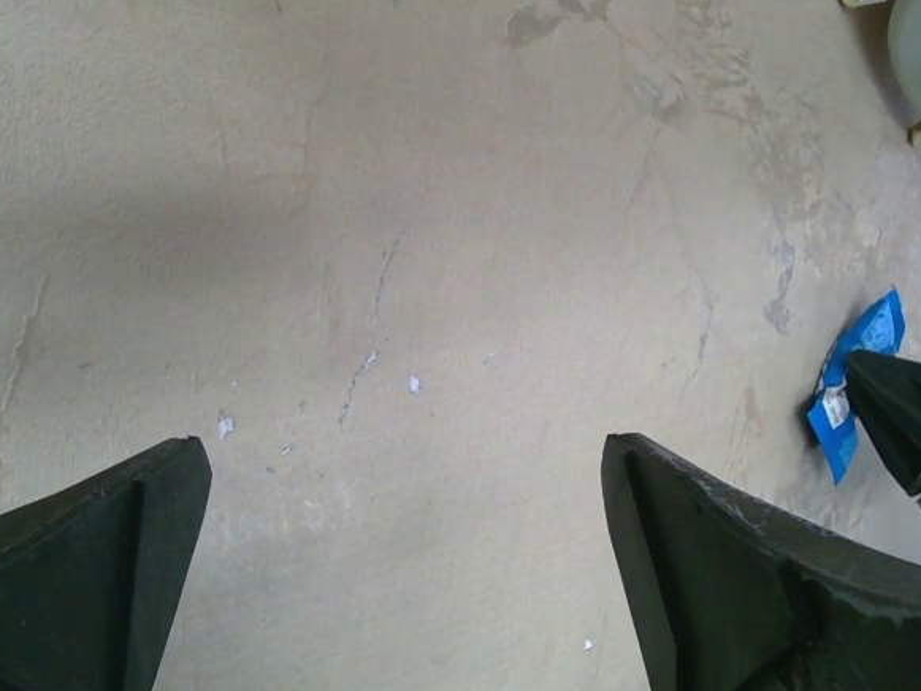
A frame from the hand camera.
The lateral offset of the blue packet @ 877,332 from the gripper fingertips is 30.7cm to the right.
Moving straight along its axis, the tool tip reaches the level of the blue packet @ 877,332 after 23.2cm.
